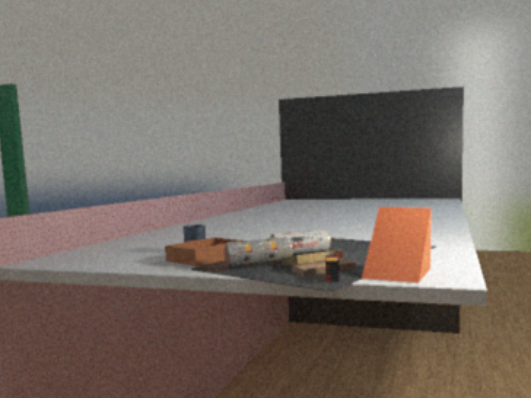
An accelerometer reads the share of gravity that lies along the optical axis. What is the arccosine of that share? Roughly 86 degrees.
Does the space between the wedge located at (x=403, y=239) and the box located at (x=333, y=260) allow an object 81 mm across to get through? No.
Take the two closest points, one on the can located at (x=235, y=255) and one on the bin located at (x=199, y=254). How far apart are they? Roughly 51 mm.
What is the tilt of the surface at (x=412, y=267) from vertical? Roughly 44 degrees.
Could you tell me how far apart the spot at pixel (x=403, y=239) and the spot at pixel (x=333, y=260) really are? Roughly 143 mm.
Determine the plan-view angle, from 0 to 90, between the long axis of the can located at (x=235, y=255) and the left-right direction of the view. Roughly 20 degrees.
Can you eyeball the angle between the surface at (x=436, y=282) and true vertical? Roughly 88 degrees.
